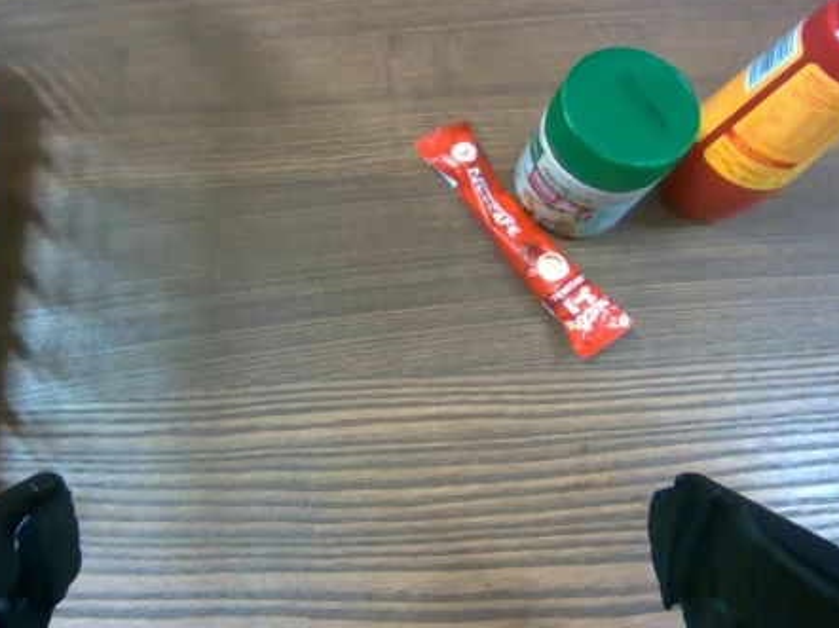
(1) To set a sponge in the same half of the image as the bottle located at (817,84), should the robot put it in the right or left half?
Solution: right
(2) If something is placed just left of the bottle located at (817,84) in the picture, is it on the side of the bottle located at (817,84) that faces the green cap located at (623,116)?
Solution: yes
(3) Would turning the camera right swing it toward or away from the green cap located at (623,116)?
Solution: toward
